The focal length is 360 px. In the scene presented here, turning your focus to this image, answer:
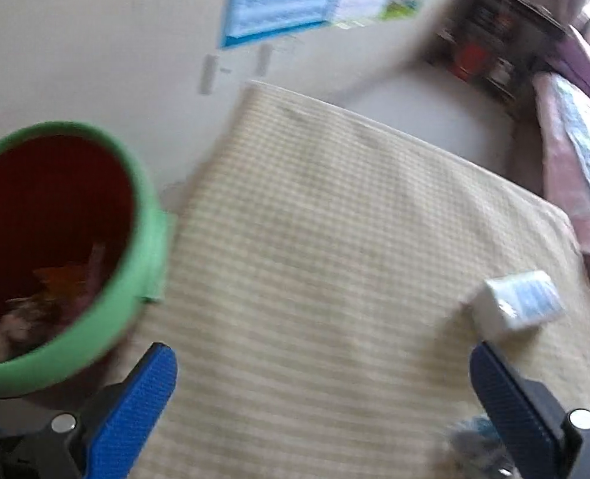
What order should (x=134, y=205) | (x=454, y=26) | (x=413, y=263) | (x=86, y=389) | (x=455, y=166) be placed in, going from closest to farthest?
(x=86, y=389)
(x=134, y=205)
(x=413, y=263)
(x=455, y=166)
(x=454, y=26)

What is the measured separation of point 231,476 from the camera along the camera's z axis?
0.187 meters

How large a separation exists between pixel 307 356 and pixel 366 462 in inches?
3.50

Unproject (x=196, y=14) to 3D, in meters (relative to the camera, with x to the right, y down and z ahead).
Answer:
(-0.171, -0.373, 0.505)

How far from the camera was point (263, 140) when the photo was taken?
0.386 m

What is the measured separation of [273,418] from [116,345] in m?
0.116

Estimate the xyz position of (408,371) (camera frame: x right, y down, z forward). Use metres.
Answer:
(0.089, 0.105, 0.263)

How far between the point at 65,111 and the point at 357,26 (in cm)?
94.2

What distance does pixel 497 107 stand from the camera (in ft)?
6.504

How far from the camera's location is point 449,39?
6.284ft

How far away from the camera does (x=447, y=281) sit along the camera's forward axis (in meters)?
0.332

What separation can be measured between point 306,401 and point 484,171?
1.404 ft

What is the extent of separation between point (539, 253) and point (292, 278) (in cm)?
35.0

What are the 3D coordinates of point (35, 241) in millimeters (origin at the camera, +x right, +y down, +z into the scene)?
(-305, 1, 344)

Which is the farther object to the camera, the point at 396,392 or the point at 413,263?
the point at 413,263

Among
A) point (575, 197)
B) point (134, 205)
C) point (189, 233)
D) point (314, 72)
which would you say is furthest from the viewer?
point (314, 72)

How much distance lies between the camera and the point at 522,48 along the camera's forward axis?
6.198 feet

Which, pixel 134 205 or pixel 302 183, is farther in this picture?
pixel 302 183

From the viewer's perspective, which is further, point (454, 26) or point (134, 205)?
point (454, 26)

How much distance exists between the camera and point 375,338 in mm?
275

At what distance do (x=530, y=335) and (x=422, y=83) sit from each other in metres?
1.832

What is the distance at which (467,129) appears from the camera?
63.19 inches

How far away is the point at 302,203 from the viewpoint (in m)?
0.343
